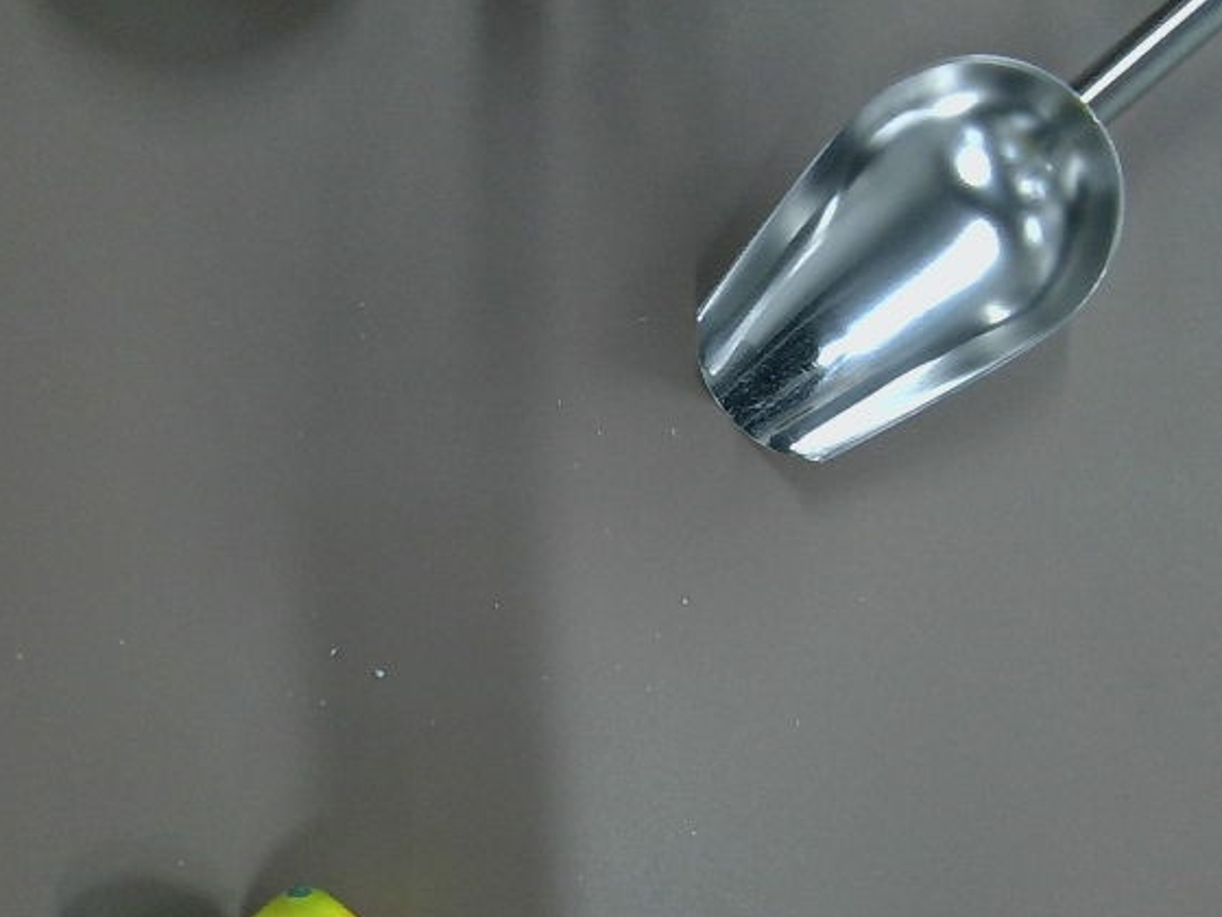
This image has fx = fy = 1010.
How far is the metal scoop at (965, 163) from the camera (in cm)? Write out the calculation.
True size ~ 9.4 cm
Opposite edges: (890, 88), (1092, 291)
Apparent size = sqrt((1092 - 890)**2 + (291 - 88)**2) = 286 px
Depth = focal length * true size / apparent size = 1010 * 9.4 / 286 = 33.2 cm
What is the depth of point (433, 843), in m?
0.38
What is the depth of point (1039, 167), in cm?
33.4
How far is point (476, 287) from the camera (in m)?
0.37
